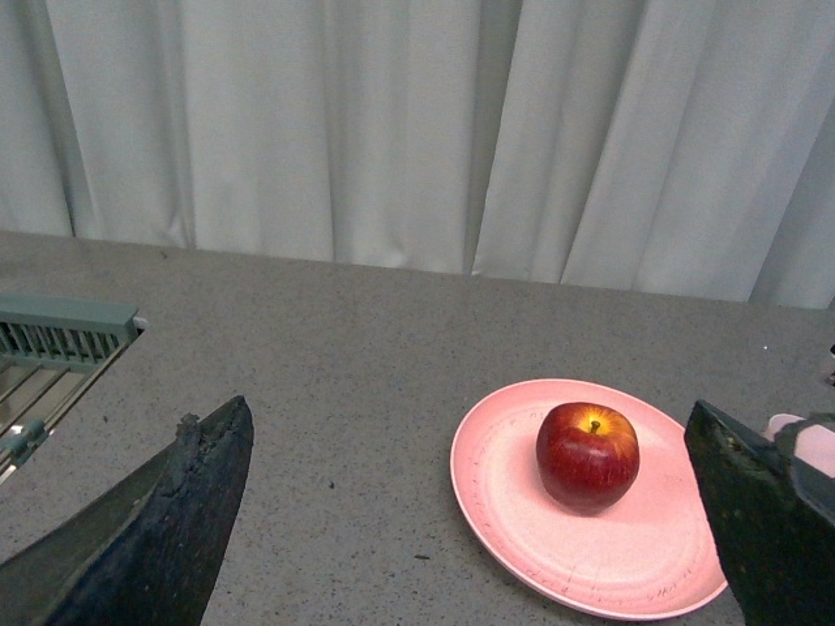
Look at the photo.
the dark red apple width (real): 7.4 centimetres
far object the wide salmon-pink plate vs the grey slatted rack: the grey slatted rack
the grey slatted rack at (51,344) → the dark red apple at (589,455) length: 61.4 centimetres
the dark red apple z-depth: 37.8 centimetres
